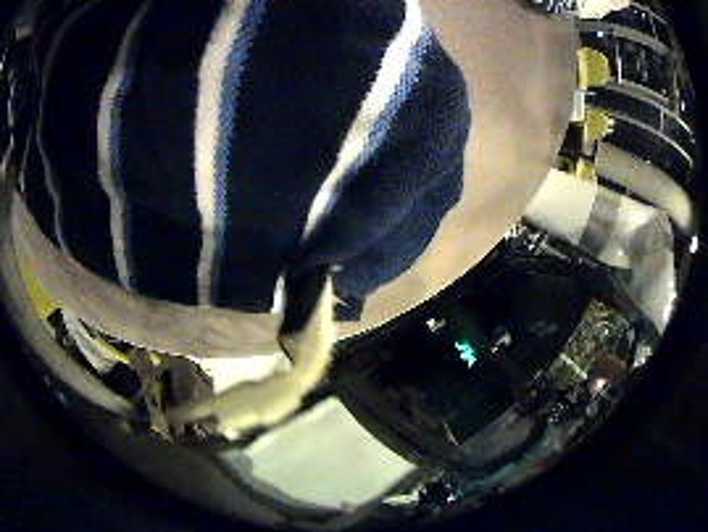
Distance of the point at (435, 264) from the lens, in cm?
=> 11.4
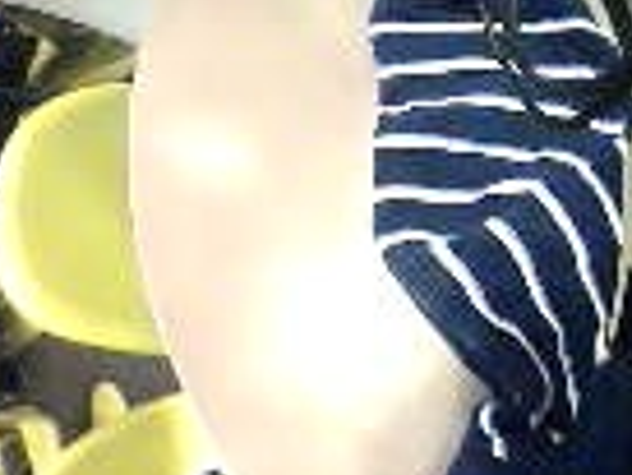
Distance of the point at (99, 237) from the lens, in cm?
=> 42.4
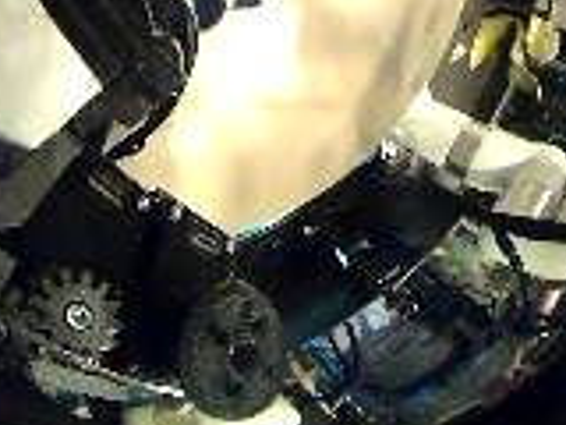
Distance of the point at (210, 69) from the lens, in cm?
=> 16.7
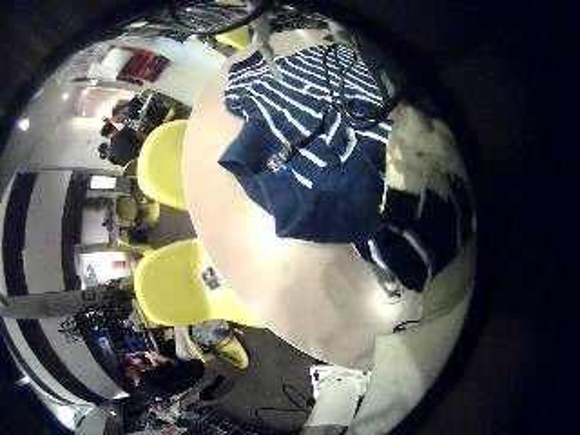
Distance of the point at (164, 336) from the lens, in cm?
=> 204.1
